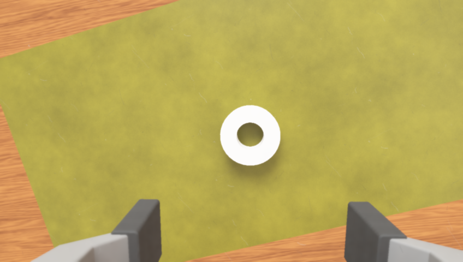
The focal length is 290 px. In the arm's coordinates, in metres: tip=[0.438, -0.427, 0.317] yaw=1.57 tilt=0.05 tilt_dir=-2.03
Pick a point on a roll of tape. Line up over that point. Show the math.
Roll of tape: pixel (255, 151)
Spot straight below the gripper: (251, 138)
Offset right in the picture ≈ 0.004 m
Offset up in the picture ≈ -0.012 m
Picture right, in the arm's axes = (cos(yaw), sin(yaw)) = (cos(1.57), sin(1.57)) = (0.001, 1.000)
Picture up, in the arm's axes = (-sin(yaw), cos(yaw)) = (-1.000, 0.001)
Move = offset right · picture right + offset up · picture up = 0.004 · (0.001, 1.000) + (-0.012) · (-1.000, 0.001) = (0.012, 0.004) m
New position = tip + move = (0.438, -0.427) + (0.012, 0.004) = (0.450, -0.423) m
Distance to move = √(0.012² + 0.004²) = 0.013 m
Lined up before moving (within 0.02 m)? 0.013 < 0.02, so yes
